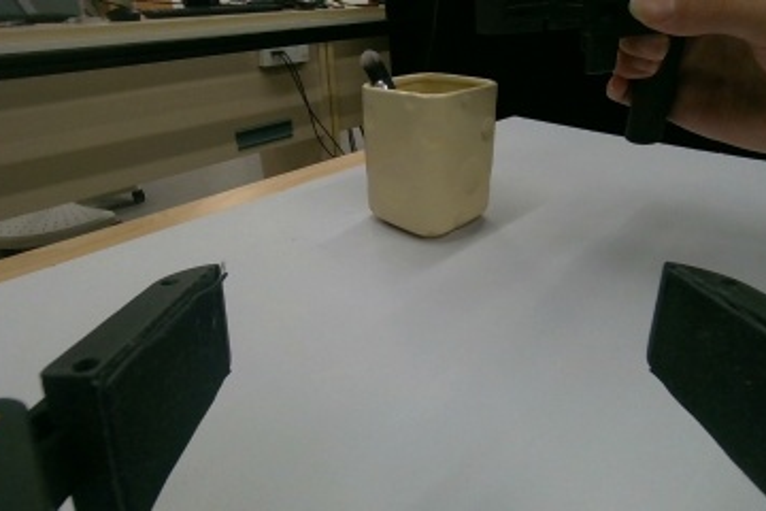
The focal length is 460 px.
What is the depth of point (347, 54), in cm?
160.8
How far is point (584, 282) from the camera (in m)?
0.302
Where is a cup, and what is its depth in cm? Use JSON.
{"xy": [428, 120], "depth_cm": 30.8}
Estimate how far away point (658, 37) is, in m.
0.271
